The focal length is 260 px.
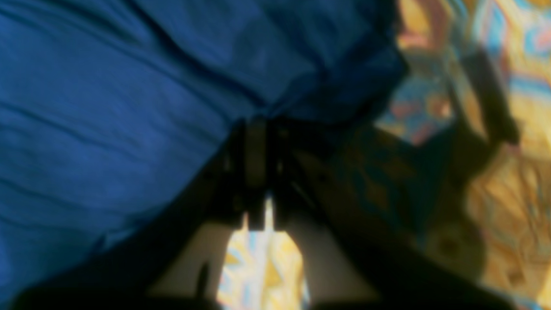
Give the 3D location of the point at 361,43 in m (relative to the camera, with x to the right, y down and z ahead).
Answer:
(0.043, -0.057, 0.135)

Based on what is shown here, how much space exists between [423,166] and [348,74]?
6.4 cm

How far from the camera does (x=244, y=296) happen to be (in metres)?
0.186

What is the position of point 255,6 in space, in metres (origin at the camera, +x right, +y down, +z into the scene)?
(-0.011, -0.083, 0.145)

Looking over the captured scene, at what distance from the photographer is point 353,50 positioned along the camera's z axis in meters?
0.135

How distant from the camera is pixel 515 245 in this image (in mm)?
138

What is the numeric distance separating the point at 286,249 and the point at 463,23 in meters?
0.156

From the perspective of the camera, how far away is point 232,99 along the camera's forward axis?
0.158 m

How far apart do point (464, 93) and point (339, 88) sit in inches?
2.41

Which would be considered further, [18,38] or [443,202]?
[18,38]

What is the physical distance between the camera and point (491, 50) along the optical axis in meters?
0.129

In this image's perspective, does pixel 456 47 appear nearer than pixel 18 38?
Yes

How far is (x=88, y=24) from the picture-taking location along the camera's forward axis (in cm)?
17.7

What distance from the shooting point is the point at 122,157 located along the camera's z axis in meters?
0.185

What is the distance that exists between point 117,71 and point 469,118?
8.38 inches

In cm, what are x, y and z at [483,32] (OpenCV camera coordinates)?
(9.9, -5.9, 12.9)

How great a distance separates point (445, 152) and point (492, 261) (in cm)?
6.2

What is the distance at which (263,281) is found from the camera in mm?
180

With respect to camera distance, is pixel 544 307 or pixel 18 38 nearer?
pixel 544 307

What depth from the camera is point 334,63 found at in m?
0.139

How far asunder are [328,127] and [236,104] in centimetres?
5.6
